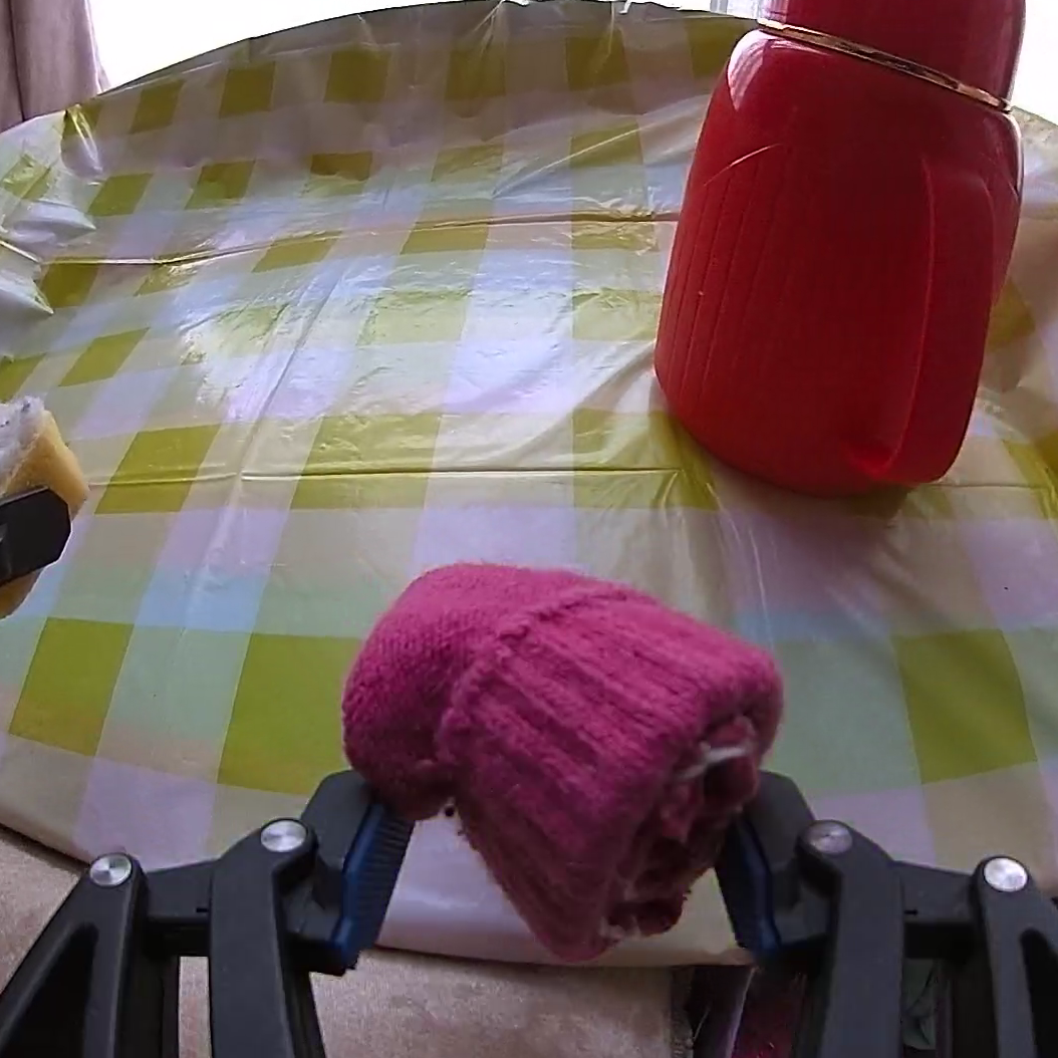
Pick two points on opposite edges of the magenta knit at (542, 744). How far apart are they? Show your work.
Actual size ~ 4.5 cm
Edges: (480, 854), (632, 589)
Size in the image = sqrt((632 - 480)**2 + (854 - 589)**2) = 305 px
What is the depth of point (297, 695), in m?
0.184
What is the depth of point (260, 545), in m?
0.220
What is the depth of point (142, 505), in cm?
23.3
